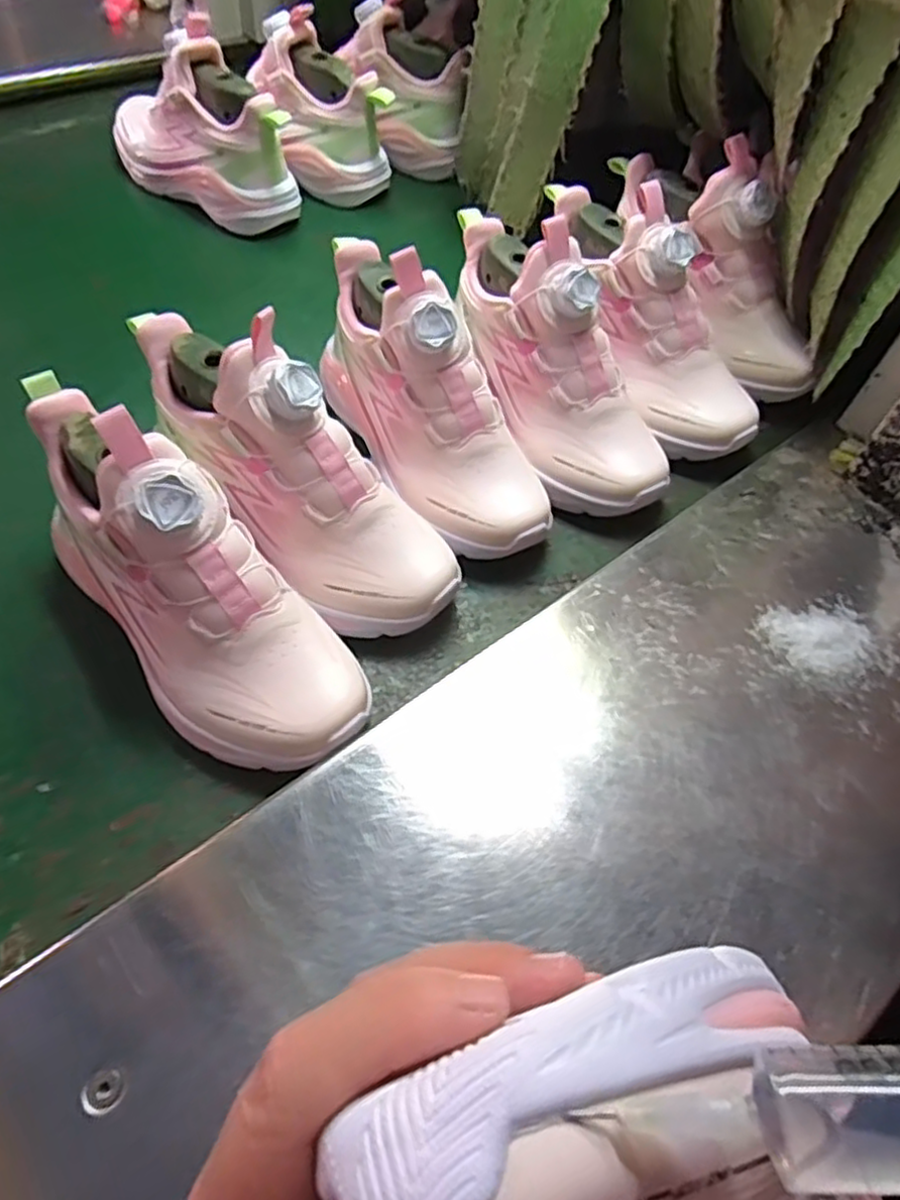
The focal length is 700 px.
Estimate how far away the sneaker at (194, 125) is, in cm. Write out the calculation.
Edges: (165, 56), (299, 217)
True span across the view ≈ 18.8 cm
Span in the image = √((299 − 165)² + (217 − 56)²) = 209 px
Distance = focal length × true span / span in the image = 700 × 18.8 / 209 = 63.0 cm
